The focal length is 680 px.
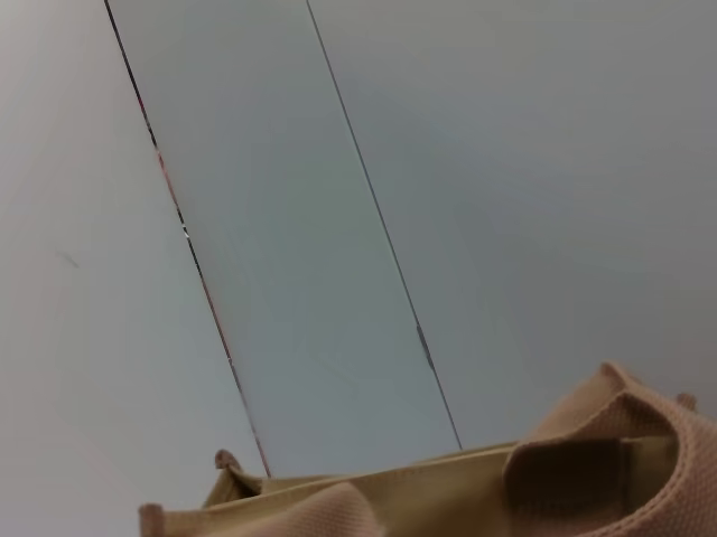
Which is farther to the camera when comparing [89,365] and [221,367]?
[221,367]

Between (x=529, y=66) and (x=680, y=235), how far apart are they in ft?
0.559

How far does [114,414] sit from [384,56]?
1.864ft

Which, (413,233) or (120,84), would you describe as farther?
(120,84)

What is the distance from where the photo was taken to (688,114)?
1.479 feet

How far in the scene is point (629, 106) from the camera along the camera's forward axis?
479 millimetres

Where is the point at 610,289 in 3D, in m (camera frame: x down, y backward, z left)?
(0.015, -0.526, -0.188)

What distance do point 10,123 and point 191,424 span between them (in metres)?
0.454

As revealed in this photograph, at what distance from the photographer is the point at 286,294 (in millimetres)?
837

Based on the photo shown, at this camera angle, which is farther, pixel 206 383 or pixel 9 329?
pixel 206 383

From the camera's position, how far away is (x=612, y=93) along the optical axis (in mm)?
485

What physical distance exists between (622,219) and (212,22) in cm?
54.4

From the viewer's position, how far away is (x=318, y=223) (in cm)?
75.7

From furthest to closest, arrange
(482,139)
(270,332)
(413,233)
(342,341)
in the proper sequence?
(270,332), (342,341), (413,233), (482,139)

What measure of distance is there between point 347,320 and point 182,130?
36.7cm

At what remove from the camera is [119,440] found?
0.875 meters

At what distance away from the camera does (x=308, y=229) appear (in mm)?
773

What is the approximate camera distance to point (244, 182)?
0.841 meters

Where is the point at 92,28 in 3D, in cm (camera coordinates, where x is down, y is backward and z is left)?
(-33.7, -95.3, 38.1)

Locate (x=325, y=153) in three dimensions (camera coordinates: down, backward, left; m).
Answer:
(-0.124, -0.722, 0.043)

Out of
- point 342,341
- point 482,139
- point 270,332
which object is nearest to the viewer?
point 482,139

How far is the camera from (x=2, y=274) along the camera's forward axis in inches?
32.38

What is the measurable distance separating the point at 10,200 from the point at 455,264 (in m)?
0.569
